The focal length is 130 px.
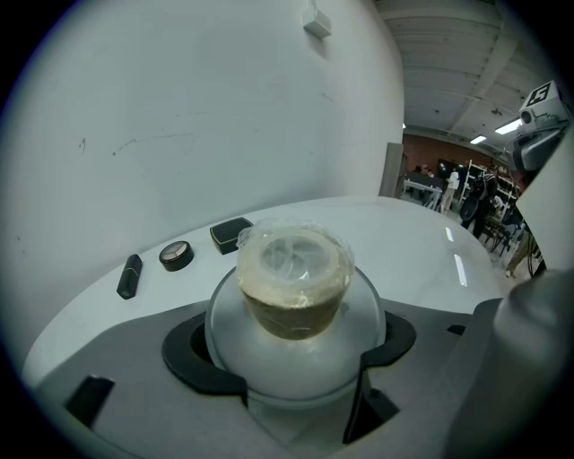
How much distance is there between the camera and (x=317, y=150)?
384 mm

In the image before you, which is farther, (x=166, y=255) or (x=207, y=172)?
(x=207, y=172)

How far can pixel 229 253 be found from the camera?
0.596 ft

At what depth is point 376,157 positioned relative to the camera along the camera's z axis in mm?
769

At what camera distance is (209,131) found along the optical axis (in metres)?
0.190

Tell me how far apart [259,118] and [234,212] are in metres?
0.214

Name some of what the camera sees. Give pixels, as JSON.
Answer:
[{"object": "small container", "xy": [293, 285]}]

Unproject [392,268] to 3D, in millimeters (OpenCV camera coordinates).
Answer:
(136, 52, 149)

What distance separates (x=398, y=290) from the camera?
0.397 feet

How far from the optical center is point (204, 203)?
0.784 ft

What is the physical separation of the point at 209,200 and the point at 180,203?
5.5 cm

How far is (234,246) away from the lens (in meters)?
0.185

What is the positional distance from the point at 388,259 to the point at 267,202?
0.286m

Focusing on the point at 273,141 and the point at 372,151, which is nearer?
the point at 273,141

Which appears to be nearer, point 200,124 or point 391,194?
point 200,124

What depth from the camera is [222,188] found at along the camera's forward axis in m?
0.253

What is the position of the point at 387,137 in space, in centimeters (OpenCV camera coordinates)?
(81.1, -75.4, 83.9)

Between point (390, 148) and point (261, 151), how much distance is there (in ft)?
3.883
